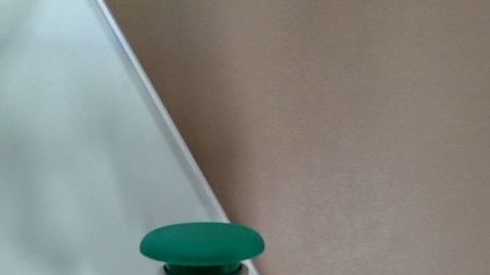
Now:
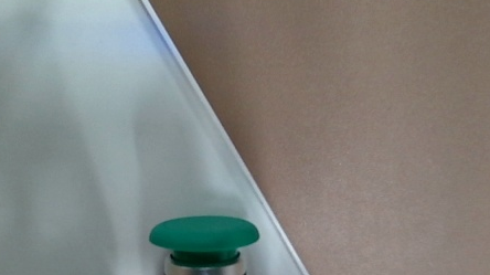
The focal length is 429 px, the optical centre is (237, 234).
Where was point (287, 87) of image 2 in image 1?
[248, 100]
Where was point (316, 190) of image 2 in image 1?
[273, 194]
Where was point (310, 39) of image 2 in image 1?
[269, 58]
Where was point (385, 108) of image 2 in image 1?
[336, 122]
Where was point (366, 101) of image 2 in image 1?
[319, 114]
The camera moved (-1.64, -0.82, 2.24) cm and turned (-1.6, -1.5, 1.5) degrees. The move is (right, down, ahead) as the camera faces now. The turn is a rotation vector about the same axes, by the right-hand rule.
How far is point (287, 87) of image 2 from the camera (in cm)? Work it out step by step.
Match in image 1: (248, 100)
Lens distortion: small
With the camera's turn undone = (248, 100) rotated by (1.6, 1.5, -1.5) degrees = (256, 86)
Disparity in x = 256 - 287 = -31 px
Pixels from centre = 256 - 237 = 19 px
Depth = (focal length * move right - pixels from centre * move ahead) / disparity = (429 * (-1.64) - 19 * 2.24) / (-31) = (-703.56 - 42.56) / (-31) = -746.12 / (-31) = 24.1 cm
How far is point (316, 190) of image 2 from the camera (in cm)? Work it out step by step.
Match in image 1: (273, 194)
Lens distortion: small
With the camera's turn undone = (273, 194) rotated by (1.6, 1.5, -1.5) degrees = (283, 181)
Disparity in x = 283 - 316 = -33 px
Pixels from centre = 283 - 237 = 46 px
Depth = (focal length * move right - pixels from centre * move ahead) / disparity = (429 * (-1.64) - 46 * 2.24) / (-33) = (-703.56 - 103.04) / (-33) = -806.6 / (-33) = 24.4 cm
